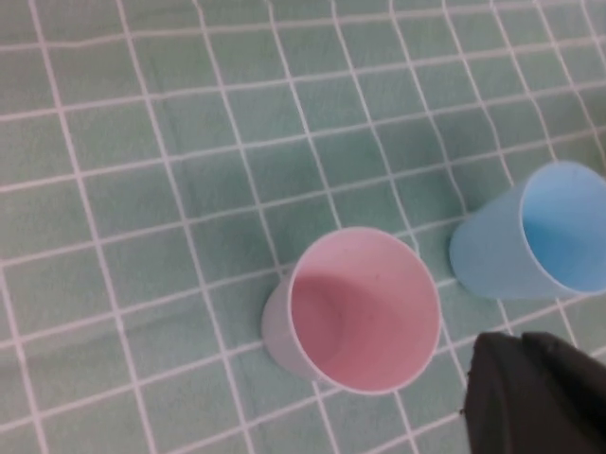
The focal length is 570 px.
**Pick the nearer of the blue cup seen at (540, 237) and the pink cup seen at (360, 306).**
pink cup

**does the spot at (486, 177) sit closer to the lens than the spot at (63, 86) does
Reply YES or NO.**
NO

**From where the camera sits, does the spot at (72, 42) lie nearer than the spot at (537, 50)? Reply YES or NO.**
YES

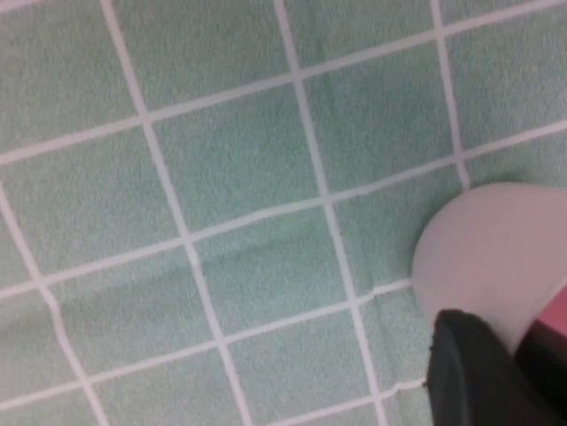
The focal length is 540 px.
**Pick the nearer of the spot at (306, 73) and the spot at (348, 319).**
spot at (306, 73)

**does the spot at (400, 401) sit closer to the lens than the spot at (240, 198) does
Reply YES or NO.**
NO

